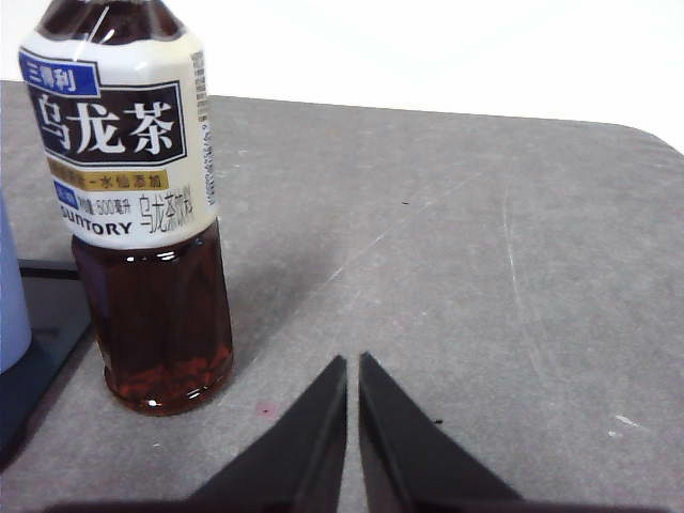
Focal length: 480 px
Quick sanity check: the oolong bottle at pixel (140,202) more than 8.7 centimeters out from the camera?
yep
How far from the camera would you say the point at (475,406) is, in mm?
About 264 millimeters.
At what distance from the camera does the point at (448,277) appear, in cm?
Around 36.3 centimeters.
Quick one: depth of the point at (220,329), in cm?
Estimated at 24.1 centimeters.
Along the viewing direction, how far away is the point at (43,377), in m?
Depth: 0.249 meters.
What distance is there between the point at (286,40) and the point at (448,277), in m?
Looks like 0.436 meters.
